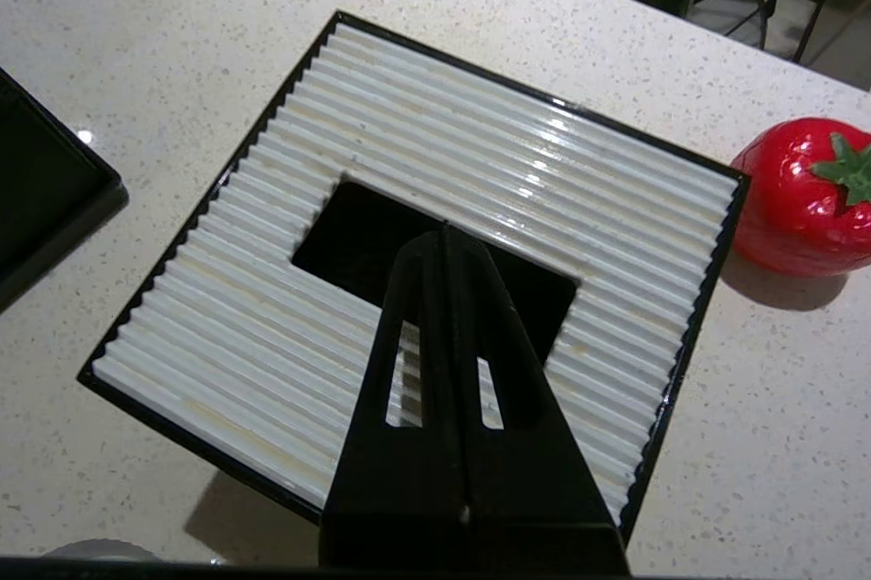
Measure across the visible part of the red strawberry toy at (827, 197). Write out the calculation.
Physical span ≈ 7.7 cm
Opposite edges: (826, 118), (828, 275)
Apparent span = sqrt((828 - 826)^2 + (275 - 118)^2) = 157 px
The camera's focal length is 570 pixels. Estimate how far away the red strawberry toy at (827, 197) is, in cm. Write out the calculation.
Distance = focal length * physical span / apparent span = 570 * 7.7 / 157 = 28.0 cm
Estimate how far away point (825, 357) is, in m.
0.29
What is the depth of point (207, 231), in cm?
15.2
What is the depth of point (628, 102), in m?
0.35
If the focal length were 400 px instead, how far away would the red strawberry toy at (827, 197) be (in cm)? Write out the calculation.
Distance = focal length * physical span / apparent span = 400 * 7.7 / 157 = 19.6 cm
